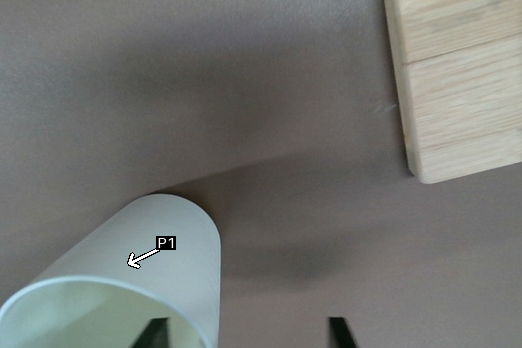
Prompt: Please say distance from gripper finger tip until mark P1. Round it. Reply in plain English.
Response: I'd put it at 0.07 m.

